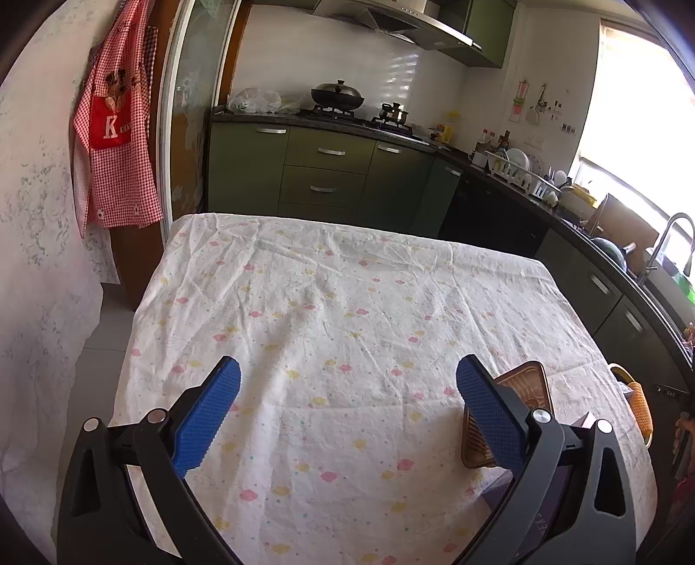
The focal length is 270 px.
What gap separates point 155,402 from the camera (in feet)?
0.43

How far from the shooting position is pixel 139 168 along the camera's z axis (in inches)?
20.95

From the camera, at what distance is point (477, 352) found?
24.0 centimetres

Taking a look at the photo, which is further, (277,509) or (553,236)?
(553,236)

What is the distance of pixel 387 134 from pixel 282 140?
22.44 inches

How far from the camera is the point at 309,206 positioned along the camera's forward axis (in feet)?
4.79

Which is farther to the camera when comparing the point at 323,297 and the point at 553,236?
the point at 553,236

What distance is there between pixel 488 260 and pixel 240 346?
36.5 cm

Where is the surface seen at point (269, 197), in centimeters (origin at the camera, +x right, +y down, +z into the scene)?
(-41.3, -48.2, 136.2)

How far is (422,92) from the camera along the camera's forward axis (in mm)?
1596

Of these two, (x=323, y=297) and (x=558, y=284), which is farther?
(x=558, y=284)

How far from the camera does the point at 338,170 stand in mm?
1366

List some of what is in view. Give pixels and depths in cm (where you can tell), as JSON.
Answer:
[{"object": "purple box", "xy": [581, 421]}, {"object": "brown tray", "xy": [527, 382], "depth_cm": 14.7}, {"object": "flowered tablecloth", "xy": [330, 304], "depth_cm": 24.9}, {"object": "red checked apron", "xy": [114, 130]}]

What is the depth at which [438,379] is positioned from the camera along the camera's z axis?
8.08 inches

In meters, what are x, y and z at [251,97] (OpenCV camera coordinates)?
(-0.541, -1.091, 1.193)

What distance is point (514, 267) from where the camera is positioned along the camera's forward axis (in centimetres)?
38.9

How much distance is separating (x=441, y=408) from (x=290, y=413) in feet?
0.37

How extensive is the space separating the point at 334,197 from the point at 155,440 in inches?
59.74
